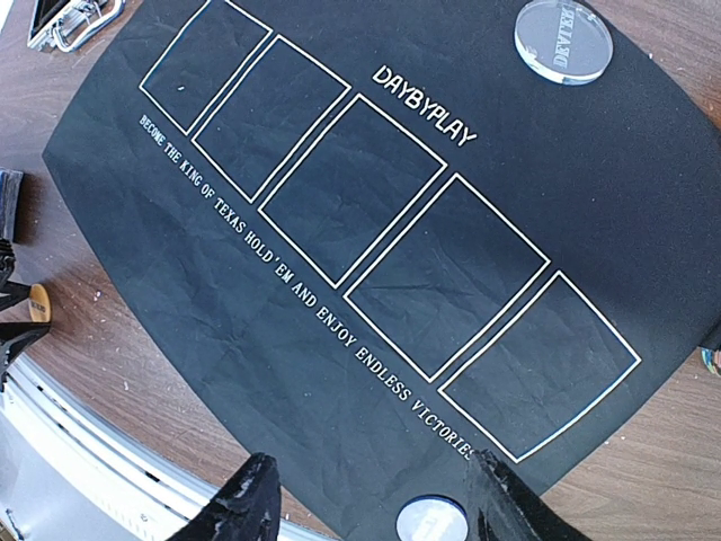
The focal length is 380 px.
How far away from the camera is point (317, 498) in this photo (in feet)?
0.752

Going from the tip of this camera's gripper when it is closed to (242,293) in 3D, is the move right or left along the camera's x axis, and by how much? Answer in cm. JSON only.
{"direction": "left", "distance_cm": 8.0}

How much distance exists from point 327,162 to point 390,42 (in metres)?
0.086

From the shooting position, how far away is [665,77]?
0.164 metres

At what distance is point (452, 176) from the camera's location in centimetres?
20.3

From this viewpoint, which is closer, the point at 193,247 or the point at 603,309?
the point at 603,309

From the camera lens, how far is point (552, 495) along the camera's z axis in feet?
0.666

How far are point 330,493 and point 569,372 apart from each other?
0.558ft

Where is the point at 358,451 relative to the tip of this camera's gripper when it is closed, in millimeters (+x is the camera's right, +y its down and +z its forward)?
(-6, 60, 130)

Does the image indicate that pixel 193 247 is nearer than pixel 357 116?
No

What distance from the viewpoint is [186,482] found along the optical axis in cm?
27.1

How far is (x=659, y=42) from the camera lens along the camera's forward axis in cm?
16.6

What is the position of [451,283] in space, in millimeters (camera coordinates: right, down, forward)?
(47, 8, 206)

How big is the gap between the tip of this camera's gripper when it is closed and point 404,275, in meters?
0.133

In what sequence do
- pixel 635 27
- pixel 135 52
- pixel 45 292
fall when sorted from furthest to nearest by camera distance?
pixel 45 292
pixel 135 52
pixel 635 27

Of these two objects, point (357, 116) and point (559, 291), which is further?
point (357, 116)

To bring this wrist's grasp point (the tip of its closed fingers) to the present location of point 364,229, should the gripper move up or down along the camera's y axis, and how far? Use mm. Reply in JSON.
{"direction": "up", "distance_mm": 77}

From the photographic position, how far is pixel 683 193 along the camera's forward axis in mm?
165

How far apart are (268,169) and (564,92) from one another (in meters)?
0.184

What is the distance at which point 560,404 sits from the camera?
0.190m

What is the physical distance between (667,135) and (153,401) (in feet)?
1.356

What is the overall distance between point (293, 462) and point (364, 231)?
15.9cm

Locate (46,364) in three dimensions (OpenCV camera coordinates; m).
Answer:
(-0.356, 0.107, 0.315)

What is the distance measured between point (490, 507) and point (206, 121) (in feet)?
0.873

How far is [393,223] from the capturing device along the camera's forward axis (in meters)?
0.213

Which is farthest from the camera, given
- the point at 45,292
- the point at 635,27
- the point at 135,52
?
the point at 45,292

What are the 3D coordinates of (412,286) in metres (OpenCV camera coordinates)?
(0.026, 0.010, 0.212)
